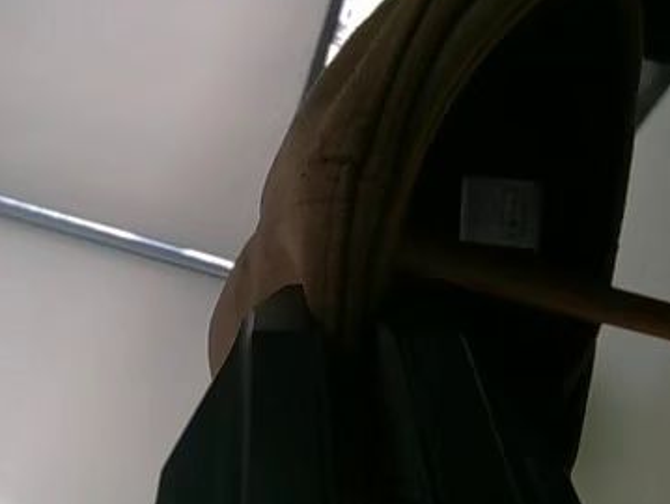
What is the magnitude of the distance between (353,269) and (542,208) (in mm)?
85

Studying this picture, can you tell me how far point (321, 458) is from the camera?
6.5 centimetres

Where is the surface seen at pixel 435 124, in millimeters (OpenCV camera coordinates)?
(13, -16, 95)

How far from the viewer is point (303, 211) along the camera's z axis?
0.095 m

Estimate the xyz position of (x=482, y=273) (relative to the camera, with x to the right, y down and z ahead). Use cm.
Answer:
(2.8, 0.4, 14.6)

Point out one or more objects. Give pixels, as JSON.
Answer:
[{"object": "stem", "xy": [657, 318]}]

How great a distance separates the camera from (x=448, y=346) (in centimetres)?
8.1

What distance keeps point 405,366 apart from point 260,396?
1.6 centimetres

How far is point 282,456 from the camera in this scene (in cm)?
6.5

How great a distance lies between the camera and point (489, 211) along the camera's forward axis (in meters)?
0.157

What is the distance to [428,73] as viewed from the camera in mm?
95

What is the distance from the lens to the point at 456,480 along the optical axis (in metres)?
0.065

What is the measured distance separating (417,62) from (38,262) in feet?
2.837

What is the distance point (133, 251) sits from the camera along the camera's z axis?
935mm

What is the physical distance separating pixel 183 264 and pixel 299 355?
897 millimetres
